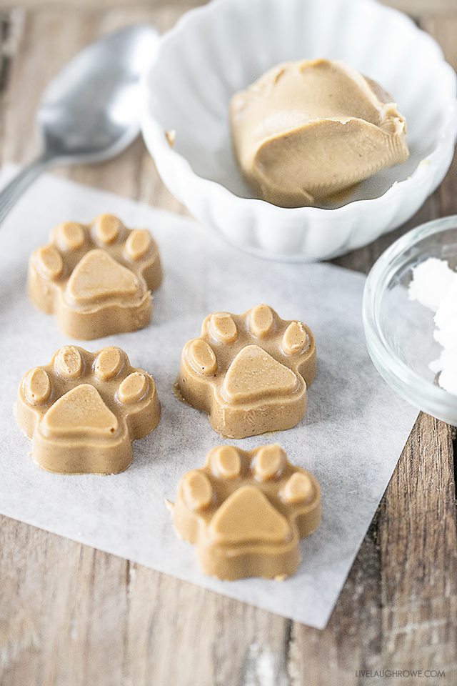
Q1. Estimate, in the real 3D scene, the distance from the spot at pixel (x=398, y=158) to the paw-shaped treat @ (x=246, y=512). Answer in centimetres.
A1. 12.5 centimeters

Q2. What's the camera's distance to the paw-shaped treat @ (x=246, y=512) in centimetres?
A2. 33.4 centimeters

Q3. Camera-to-spot at pixel (x=398, y=158) range in centimetres?
A3. 38.6 centimeters

Q4. What is the Euclidean distance between the spot at pixel (x=245, y=3) and the spot at pixel (x=324, y=271) in centimetres?
A4. 10.0 centimeters

